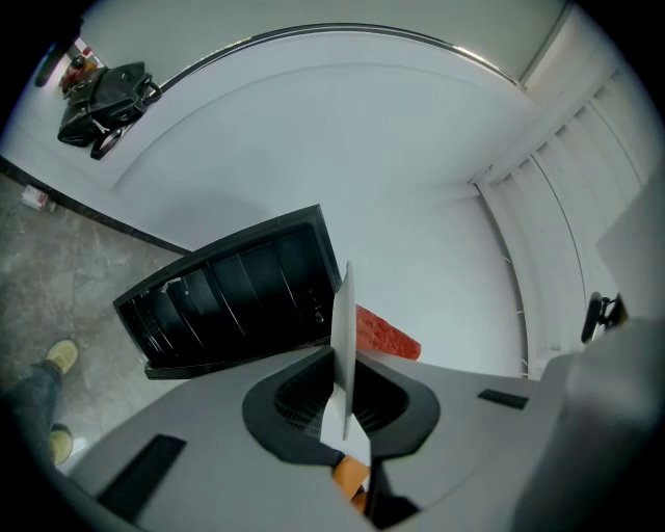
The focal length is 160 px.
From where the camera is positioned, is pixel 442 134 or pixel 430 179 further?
pixel 430 179

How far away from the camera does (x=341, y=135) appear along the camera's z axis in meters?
0.575

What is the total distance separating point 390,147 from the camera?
2.286 ft

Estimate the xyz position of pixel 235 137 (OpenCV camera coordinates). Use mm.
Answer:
(-370, -466, 423)

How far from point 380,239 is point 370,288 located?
38.5 centimetres

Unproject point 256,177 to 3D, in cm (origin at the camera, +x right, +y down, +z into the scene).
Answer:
(-37.8, -41.1, 63.8)

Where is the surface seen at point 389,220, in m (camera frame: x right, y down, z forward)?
(0.425, -0.348, 1.199)

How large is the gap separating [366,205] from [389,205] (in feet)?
0.643

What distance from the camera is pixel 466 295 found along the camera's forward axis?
1.116m

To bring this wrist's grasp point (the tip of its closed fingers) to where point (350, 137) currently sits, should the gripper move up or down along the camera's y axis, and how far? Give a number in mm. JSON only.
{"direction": "up", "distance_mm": 628}

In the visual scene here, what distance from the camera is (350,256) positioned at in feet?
3.797

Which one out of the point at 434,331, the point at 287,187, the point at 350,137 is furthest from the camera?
the point at 434,331

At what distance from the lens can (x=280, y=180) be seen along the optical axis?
28.24 inches

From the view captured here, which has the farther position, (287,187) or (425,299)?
(425,299)

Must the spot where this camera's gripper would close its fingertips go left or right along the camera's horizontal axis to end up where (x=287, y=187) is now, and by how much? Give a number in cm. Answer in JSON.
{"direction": "left", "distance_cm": 27.3}

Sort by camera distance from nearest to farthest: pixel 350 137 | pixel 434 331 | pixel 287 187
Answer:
pixel 350 137 < pixel 287 187 < pixel 434 331

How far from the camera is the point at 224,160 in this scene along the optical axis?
488mm

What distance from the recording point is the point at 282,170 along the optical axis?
2.181 feet

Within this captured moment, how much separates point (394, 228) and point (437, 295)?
651 millimetres

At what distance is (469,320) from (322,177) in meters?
1.578

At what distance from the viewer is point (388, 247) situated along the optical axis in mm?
1174

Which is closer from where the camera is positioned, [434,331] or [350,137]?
[350,137]

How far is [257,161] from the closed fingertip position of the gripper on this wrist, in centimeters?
75.9

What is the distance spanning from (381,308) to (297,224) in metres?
0.935

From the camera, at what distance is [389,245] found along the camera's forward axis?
3.860 feet

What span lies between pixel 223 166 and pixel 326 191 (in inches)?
23.46

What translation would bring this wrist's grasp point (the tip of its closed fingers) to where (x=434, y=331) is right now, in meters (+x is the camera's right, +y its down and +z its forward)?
(0.764, 0.479, 0.943)
